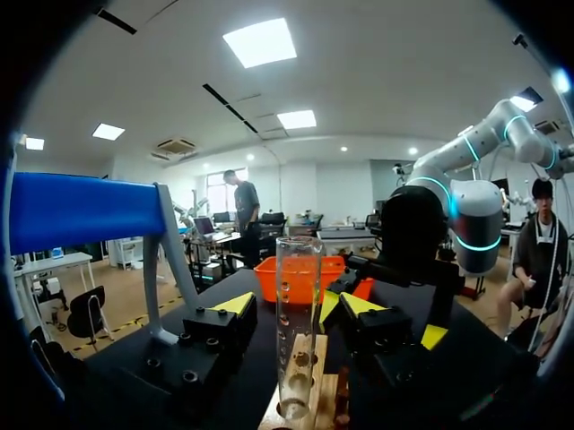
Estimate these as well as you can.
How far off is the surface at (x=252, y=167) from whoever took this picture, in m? About 5.399 m.
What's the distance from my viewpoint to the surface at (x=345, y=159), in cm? Close to 504.2 cm.
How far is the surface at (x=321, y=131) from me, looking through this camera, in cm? About 345.6 cm from the camera.
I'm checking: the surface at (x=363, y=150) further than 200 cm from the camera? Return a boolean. true
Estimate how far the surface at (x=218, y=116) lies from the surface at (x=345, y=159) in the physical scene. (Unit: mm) Just about 3662 mm.
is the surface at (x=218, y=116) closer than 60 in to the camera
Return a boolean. false
